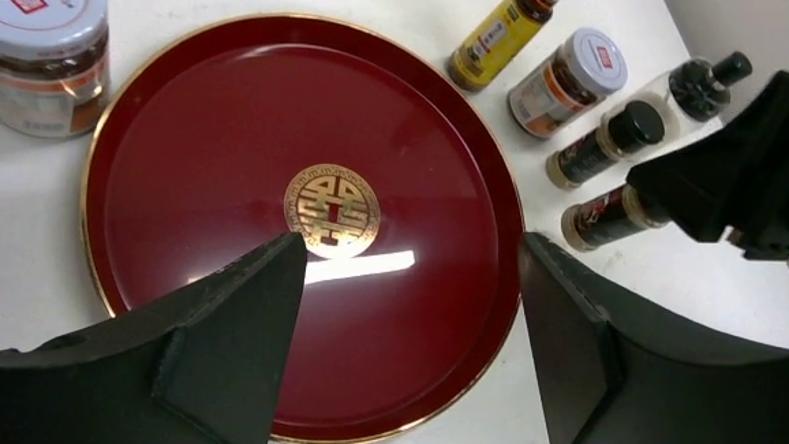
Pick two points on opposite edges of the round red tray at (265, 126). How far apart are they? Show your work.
Physical size ≈ 29.6 cm
Edges: (128, 82), (493, 357)
Apparent size = √((493 - 128)² + (357 - 82)²) = 457 px
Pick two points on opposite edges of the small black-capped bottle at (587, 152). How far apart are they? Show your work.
Physical size ≈ 10.9 cm
Edges: (548, 174), (658, 114)
Apparent size = √((658 - 548)² + (174 - 114)²) = 125 px
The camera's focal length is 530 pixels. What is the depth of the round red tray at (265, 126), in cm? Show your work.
Distance = focal length · physical size / apparent size = 530 · 29.6 / 457 = 34.3 cm
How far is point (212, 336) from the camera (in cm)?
8.9
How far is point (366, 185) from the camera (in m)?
0.398
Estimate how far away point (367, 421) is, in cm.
32.8
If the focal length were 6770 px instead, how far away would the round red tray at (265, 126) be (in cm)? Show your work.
Distance = focal length · physical size / apparent size = 6770 · 29.6 / 457 = 438.5 cm
